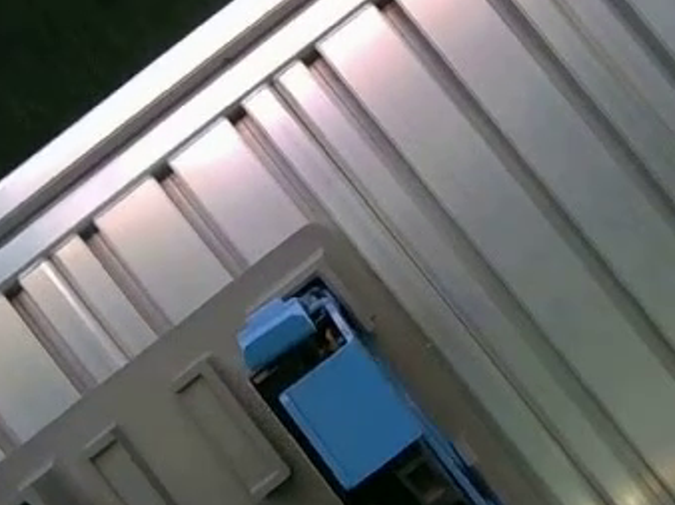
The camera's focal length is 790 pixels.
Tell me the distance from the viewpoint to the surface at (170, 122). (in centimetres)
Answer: 32.9 cm.
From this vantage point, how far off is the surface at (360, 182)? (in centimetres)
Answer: 32.9 cm.
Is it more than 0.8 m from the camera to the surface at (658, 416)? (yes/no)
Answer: No.
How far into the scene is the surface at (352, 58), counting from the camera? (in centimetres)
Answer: 32.9 cm.
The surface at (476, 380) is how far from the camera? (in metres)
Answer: 0.327 m.
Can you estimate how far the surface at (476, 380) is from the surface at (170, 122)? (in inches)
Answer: 6.5 in.
